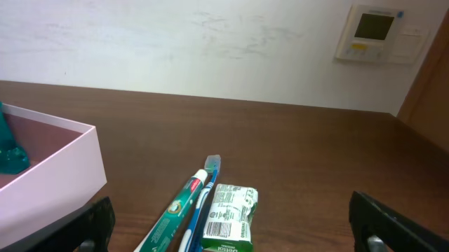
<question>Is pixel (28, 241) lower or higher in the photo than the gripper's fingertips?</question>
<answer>lower</answer>
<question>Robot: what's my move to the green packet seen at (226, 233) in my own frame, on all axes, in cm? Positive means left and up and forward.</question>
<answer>[-0.4, -12.9, 9.6]</answer>
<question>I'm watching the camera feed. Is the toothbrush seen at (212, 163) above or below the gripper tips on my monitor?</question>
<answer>above</answer>
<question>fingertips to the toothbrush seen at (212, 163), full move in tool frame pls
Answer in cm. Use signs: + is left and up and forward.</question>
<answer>[1.7, -13.4, 23.2]</answer>
